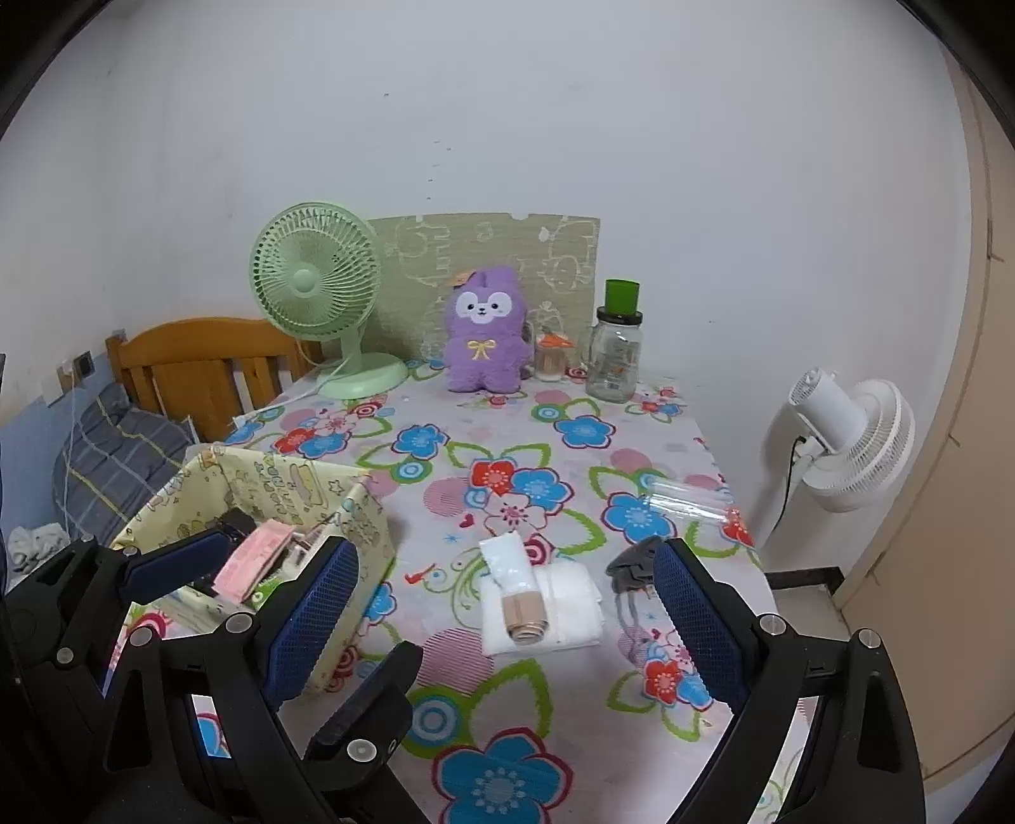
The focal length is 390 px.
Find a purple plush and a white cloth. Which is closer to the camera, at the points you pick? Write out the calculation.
Purple plush: pixel (484, 319), depth ≈ 59.6 cm
White cloth: pixel (572, 599), depth ≈ 27.2 cm
Compare the depths: 27.2 < 59.6
Closer to the camera: white cloth
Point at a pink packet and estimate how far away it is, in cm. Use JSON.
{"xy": [259, 550], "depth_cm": 27.1}
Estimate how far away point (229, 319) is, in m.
0.720
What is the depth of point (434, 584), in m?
0.309
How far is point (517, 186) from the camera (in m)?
0.571
